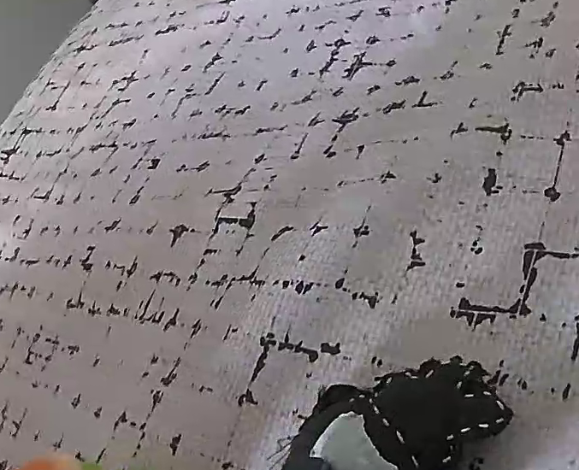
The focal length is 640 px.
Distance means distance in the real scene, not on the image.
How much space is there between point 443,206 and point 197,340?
0.334 feet

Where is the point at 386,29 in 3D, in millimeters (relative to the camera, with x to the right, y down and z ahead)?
(46, -104, 306)

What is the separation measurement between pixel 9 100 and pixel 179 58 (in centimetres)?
125.4

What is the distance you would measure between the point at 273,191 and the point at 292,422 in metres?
0.107

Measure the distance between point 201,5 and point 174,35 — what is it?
32mm

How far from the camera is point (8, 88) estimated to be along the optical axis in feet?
4.819

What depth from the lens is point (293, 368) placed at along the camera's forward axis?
0.200 m

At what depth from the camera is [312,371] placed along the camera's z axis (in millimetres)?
196

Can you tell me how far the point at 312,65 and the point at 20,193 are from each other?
230mm

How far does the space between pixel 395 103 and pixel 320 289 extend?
92 mm

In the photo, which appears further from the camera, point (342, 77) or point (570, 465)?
point (342, 77)

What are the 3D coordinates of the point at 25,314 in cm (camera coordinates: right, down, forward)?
(-14.5, 3.9, 32.5)

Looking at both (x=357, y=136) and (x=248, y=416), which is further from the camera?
(x=357, y=136)

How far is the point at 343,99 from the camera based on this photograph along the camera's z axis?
0.285 m

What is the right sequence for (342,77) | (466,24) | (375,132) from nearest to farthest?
(375,132) < (466,24) < (342,77)

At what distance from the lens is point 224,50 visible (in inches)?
15.24

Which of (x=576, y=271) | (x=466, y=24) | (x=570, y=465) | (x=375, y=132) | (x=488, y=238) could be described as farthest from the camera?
(x=466, y=24)

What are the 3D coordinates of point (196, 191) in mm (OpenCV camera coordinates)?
(-44, -21, 299)

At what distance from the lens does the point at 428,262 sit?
19.7cm

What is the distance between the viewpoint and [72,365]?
278 mm

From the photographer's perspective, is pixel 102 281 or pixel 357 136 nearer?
pixel 357 136

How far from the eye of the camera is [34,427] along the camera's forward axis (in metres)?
0.270

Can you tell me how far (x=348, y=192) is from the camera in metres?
0.236
